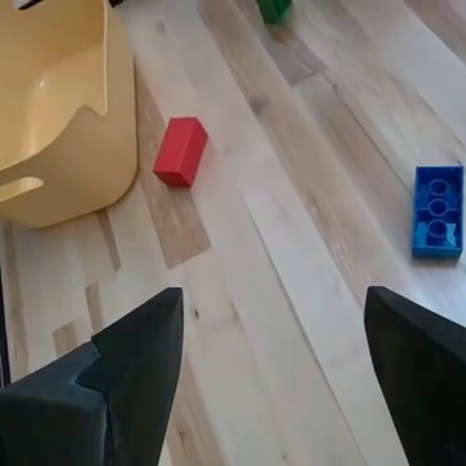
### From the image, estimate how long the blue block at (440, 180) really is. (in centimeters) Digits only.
7

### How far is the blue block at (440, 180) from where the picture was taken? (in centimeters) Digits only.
30

